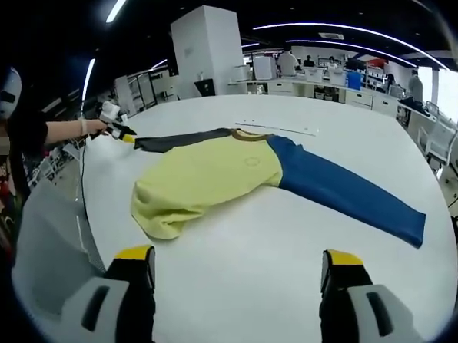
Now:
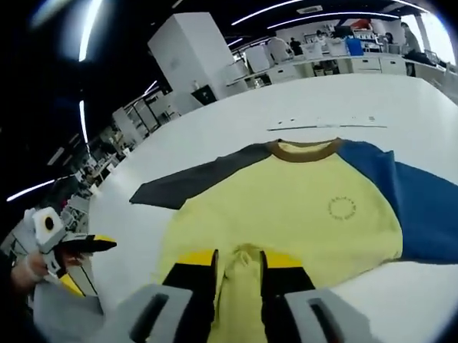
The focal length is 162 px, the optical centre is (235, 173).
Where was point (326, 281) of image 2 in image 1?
[229, 185]
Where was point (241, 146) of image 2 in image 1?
[214, 128]
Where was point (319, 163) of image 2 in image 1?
[253, 142]
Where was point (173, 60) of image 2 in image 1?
[188, 47]
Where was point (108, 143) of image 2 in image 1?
hidden
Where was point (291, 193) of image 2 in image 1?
[230, 152]
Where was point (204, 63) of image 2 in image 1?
[215, 58]
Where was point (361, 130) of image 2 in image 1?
[293, 133]
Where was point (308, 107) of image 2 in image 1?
[270, 115]
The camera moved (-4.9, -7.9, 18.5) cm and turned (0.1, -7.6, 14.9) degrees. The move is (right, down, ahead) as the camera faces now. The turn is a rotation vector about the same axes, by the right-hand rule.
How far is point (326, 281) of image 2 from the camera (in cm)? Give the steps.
Match in image 1: (229, 185)
Lens distortion: too large to triangulate
Depth: about 10.7 cm
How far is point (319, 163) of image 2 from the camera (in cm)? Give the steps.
Match in image 1: (253, 142)
Lens distortion: too large to triangulate
Depth: about 22.0 cm
